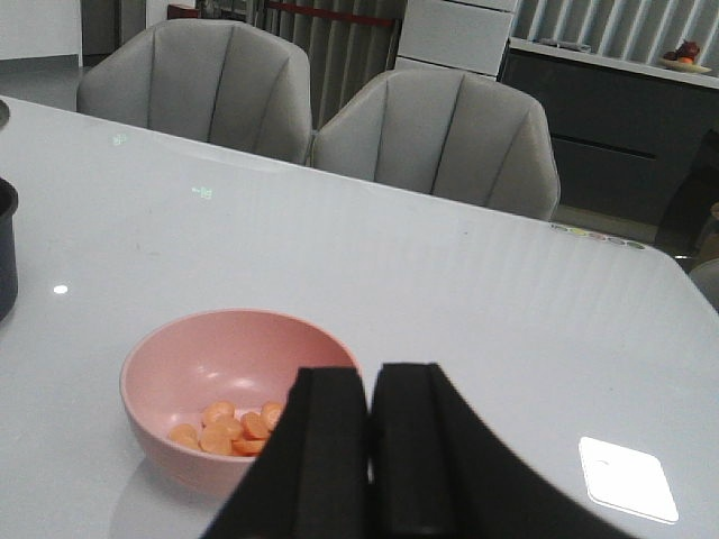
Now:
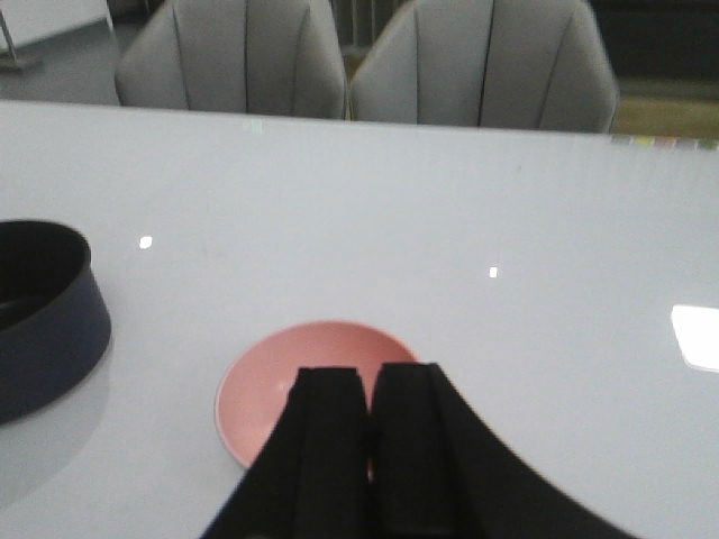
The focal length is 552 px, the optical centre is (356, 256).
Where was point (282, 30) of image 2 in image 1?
[257, 78]
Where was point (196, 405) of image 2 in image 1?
[95, 388]
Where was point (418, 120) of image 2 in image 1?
[375, 180]
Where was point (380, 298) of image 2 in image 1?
[316, 317]
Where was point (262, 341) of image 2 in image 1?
[186, 321]
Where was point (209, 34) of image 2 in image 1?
[184, 67]
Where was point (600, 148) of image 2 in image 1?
[542, 229]
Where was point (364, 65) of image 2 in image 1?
[331, 123]
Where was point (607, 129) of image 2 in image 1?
[547, 219]
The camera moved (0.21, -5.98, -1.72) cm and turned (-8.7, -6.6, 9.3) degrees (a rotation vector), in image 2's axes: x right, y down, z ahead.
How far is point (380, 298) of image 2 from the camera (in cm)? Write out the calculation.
Match in image 1: (316, 317)
Lens distortion: small
Without the rotation = (316, 317) rotated by (8.7, 6.6, -9.3) degrees = (383, 234)
Disparity in y = 234 − 298 = -64 px
Pixels from centre = 234 − 256 = -22 px
Depth = (focal length × move down − pixels from centre × move ahead) / disparity = (552 × (-5.98) − (-22) × (-1.72)) / (-64) = (-3300.96 − 37.84) / (-64) = -3338.8 / (-64) = 52.2 cm
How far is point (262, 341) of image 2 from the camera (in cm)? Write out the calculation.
Match in image 1: (186, 321)
Lens distortion: small
Without the rotation = (186, 321) rotated by (8.7, 6.6, -9.3) degrees = (260, 257)
Disparity in y = 257 − 341 = -84 px
Pixels from centre = 257 − 256 = 1 px
Depth = (focal length × move down − pixels from centre × move ahead) / disparity = (552 × (-5.98) − 1 × (-1.72)) / (-84) = (-3300.96 − (-1.72)) / (-84) = -3299.24 / (-84) = 39.3 cm
